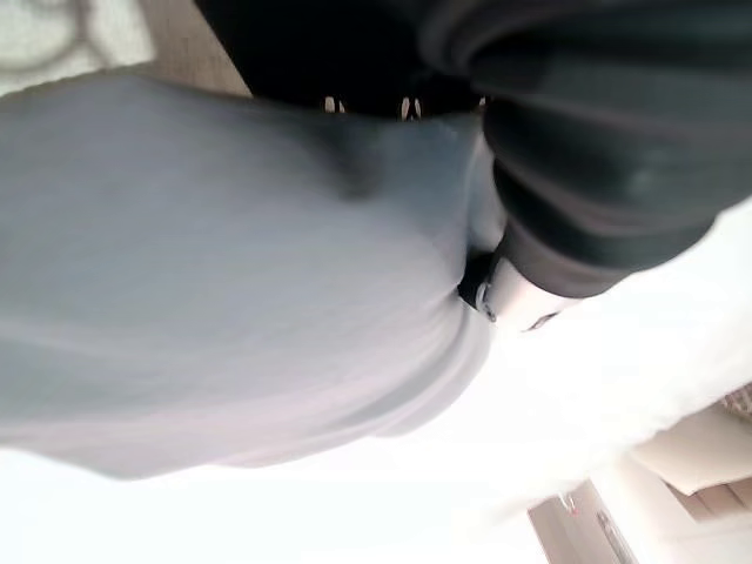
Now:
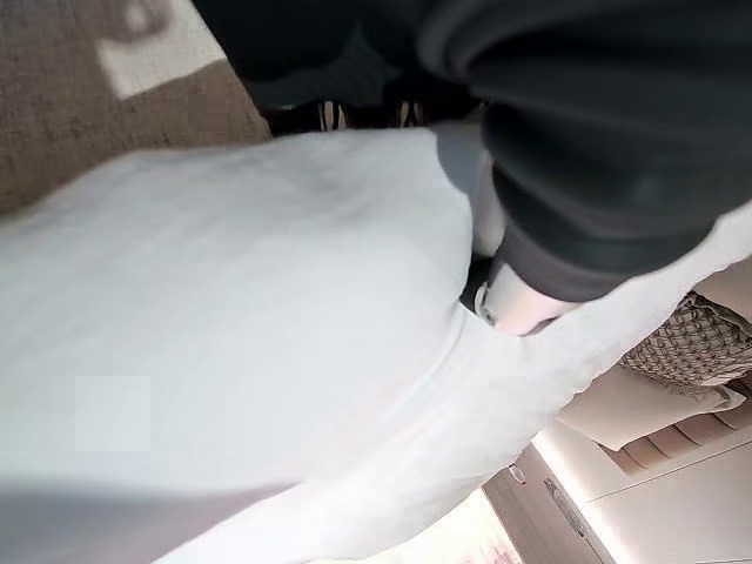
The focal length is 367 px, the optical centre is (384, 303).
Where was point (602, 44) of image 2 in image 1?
on the gripper
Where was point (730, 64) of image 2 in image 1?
on the gripper
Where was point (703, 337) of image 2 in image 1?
out of view
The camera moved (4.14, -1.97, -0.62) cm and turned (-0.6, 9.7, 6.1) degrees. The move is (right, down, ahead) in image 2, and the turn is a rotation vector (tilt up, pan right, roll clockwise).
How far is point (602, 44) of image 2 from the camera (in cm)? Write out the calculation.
Match in image 1: it moves with the camera, so can't triangulate
Depth by eye ≈ 10.5 cm
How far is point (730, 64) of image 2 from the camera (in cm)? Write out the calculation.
Match in image 1: it moves with the camera, so can't triangulate
Depth by eye ≈ 9.5 cm
